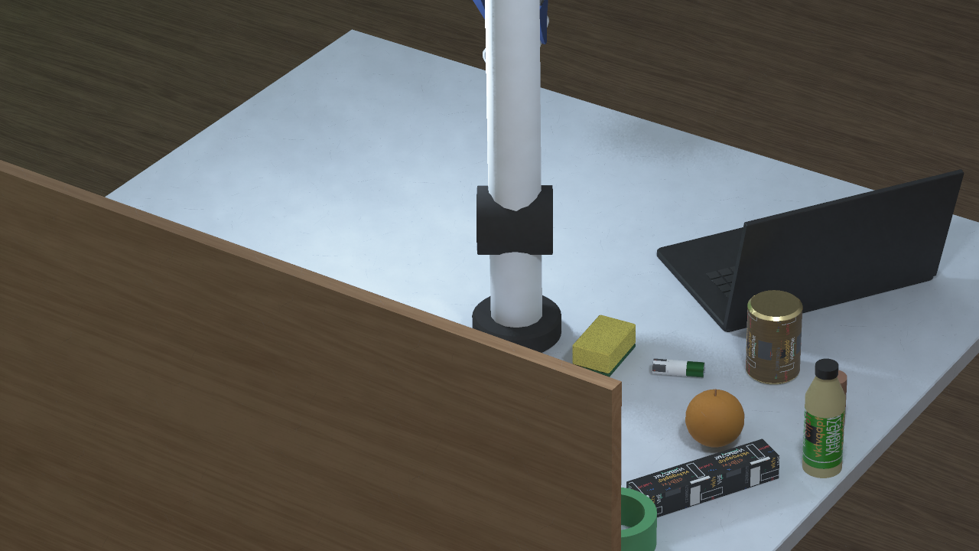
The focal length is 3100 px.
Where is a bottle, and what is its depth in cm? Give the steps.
Position in the image: (824, 422)
Edges: (804, 417), (843, 419)
Apparent size = √((843 − 804)² + (419 − 417)²) = 39 px
Actual size ≈ 5.1 cm
Depth = focal length × actual size / apparent size = 3100 × 5.1 / 39 = 405.4 cm
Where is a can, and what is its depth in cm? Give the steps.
Position in the image: (773, 337)
Edges: (772, 384), (775, 290)
Apparent size = √((775 − 772)² + (384 − 290)²) = 94 px
Actual size ≈ 12.8 cm
Depth = focal length × actual size / apparent size = 3100 × 12.8 / 94 = 422.1 cm
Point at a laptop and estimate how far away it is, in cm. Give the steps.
Position in the image: (821, 250)
Edges: (687, 290), (950, 222)
Apparent size = √((950 − 687)² + (290 − 222)²) = 272 px
Actual size ≈ 38.1 cm
Depth = focal length × actual size / apparent size = 3100 × 38.1 / 272 = 434.2 cm
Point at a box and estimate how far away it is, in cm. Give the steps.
Position in the image: (709, 477)
Edges: (699, 459), (711, 499)
Apparent size = √((711 − 699)² + (499 − 459)²) = 42 px
Actual size ≈ 5.4 cm
Depth = focal length × actual size / apparent size = 3100 × 5.4 / 42 = 398.6 cm
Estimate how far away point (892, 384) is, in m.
4.21
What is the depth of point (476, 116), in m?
4.85
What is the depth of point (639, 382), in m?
4.22
